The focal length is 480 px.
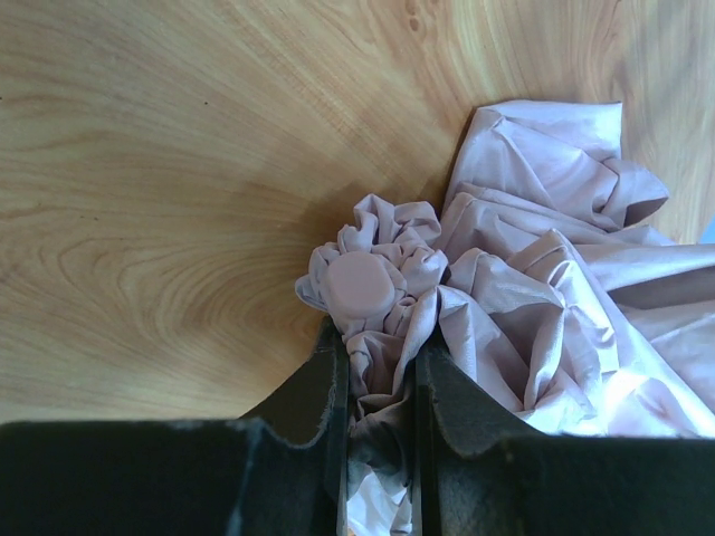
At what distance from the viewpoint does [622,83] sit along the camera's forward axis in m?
0.26

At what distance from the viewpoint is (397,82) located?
0.15 m

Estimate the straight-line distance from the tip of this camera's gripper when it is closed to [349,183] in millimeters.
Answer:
47

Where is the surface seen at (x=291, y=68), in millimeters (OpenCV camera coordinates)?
(-17, -50, 123)

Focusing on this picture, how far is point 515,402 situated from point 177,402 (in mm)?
99

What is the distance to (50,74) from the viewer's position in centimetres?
9.2

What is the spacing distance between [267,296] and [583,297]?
100mm

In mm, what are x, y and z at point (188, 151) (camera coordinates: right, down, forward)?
(-39, -27, 115)

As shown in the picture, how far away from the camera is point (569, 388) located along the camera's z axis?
0.416 feet

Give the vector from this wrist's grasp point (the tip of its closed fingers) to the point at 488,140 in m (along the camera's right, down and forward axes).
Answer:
(0.042, -0.068, 0.034)

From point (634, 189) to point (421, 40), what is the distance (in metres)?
0.13

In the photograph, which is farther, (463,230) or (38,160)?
(463,230)

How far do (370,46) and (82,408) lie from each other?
0.404 feet

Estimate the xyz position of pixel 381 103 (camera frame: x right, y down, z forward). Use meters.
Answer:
(0.008, -0.051, 0.148)

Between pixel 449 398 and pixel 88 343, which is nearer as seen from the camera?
pixel 449 398

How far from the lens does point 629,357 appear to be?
158mm

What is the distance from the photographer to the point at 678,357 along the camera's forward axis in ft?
0.57

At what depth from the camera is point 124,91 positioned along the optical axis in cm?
10.1

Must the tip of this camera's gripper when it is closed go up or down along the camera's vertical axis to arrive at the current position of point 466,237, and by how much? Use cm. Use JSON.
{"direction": "up", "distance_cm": 3.0}

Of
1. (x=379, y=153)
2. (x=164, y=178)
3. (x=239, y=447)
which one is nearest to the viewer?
(x=239, y=447)

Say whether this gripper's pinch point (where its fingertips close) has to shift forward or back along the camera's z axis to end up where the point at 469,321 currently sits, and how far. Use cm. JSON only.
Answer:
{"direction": "back", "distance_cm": 2.5}

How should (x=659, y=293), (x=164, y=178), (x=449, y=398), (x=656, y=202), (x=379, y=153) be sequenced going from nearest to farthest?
(x=449, y=398) < (x=164, y=178) < (x=379, y=153) < (x=659, y=293) < (x=656, y=202)

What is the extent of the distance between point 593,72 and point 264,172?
0.614 ft

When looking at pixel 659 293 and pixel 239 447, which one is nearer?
pixel 239 447

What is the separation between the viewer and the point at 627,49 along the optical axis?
9.59 inches

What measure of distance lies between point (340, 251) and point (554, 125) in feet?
0.42

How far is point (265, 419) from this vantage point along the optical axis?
0.08 metres
